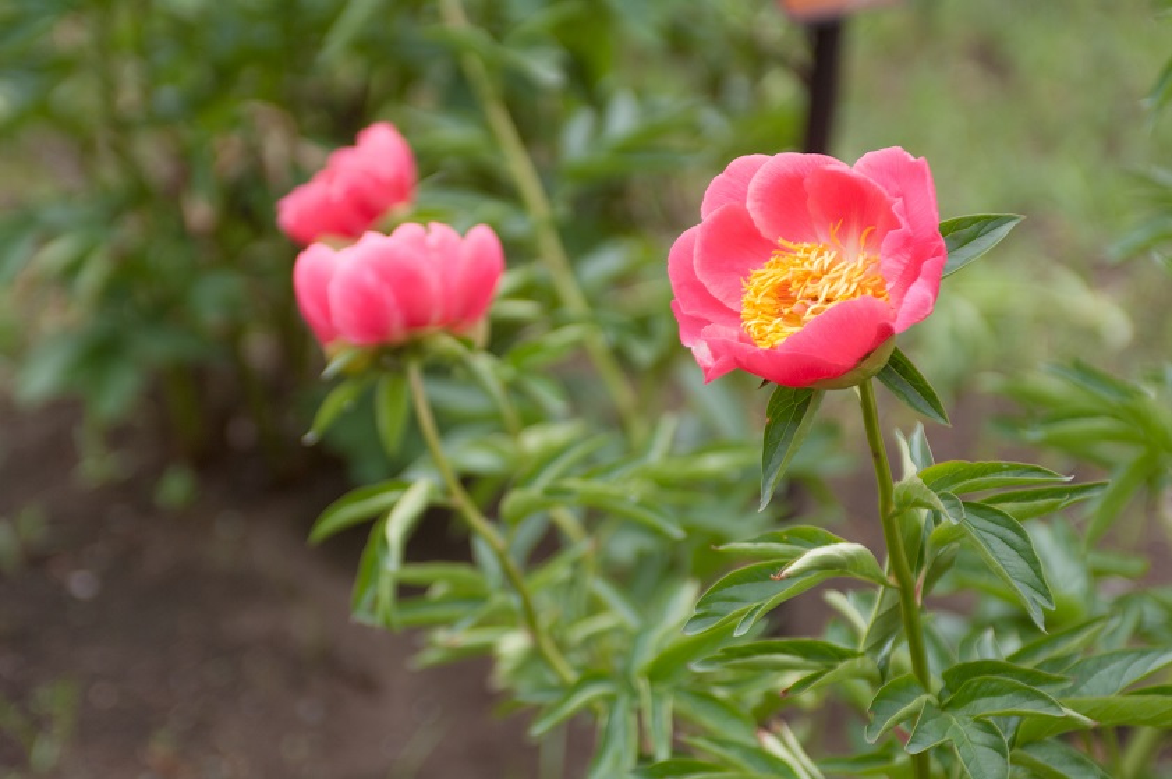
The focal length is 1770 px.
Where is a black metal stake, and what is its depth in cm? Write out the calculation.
Pixel: (822, 84)
Endpoints: (817, 152), (829, 20)
Size in the image = √((829 − 817)² + (152 − 20)²) = 133 px
True size ≈ 7.8 cm
Depth = focal length × true size ÷ size in the image = 1770 × 7.8 ÷ 133 = 103.8 cm
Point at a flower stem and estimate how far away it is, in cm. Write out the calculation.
Pixel: (482, 526)
Endpoints: (407, 361), (566, 682)
Size in the image = √((566 − 407)² + (682 − 361)²) = 358 px
True size ≈ 15.9 cm
Depth = focal length × true size ÷ size in the image = 1770 × 15.9 ÷ 358 = 78.6 cm
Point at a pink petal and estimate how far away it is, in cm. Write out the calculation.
Pixel: (914, 237)
Endpoints: (898, 148), (920, 319)
Size in the image = √((920 − 898)² + (319 − 148)²) = 172 px
True size ≈ 5.6 cm
Depth = focal length × true size ÷ size in the image = 1770 × 5.6 ÷ 172 = 57.6 cm
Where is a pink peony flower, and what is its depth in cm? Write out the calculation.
Pixel: (807, 265)
Endpoints: (679, 321), (935, 206)
Size in the image = √((935 − 679)² + (321 − 206)²) = 281 px
True size ≈ 9.6 cm
Depth = focal length × true size ÷ size in the image = 1770 × 9.6 ÷ 281 = 60.5 cm
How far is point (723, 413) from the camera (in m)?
1.17
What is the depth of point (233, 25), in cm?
132.9
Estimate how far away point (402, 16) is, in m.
1.36
